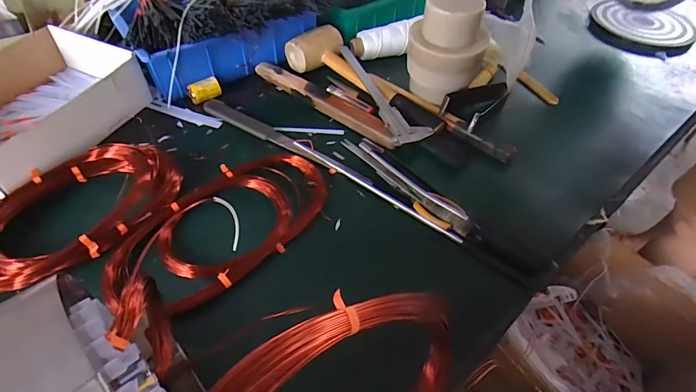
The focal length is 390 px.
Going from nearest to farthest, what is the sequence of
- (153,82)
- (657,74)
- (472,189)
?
(472,189)
(153,82)
(657,74)

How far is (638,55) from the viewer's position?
2.564 ft

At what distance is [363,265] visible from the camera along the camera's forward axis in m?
0.46

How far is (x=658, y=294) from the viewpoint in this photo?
834 millimetres

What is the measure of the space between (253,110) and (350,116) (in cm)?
16.7

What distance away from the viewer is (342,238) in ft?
1.54

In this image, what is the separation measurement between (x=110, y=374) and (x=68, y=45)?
63.2cm

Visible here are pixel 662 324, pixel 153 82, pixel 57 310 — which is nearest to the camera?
pixel 57 310

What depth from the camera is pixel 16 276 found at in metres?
0.41

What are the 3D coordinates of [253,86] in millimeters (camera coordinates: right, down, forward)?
(-160, -185, 666)

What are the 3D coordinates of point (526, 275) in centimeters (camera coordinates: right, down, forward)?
(19.5, 8.7, 43.0)

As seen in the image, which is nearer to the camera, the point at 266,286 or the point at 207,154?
the point at 266,286

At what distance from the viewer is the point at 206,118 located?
1.952 feet

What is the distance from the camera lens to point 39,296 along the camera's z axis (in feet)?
0.64

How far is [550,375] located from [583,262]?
15.61 inches

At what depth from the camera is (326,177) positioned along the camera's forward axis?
1.705ft

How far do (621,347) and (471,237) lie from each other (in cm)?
76.2

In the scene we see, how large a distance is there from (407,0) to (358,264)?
0.53 meters

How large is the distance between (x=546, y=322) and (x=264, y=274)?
0.80m

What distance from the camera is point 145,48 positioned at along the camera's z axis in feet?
1.81

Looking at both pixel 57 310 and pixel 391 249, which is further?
pixel 391 249

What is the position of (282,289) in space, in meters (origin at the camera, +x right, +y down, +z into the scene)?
(-0.072, 0.102, 0.432)

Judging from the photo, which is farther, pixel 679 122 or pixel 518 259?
pixel 679 122
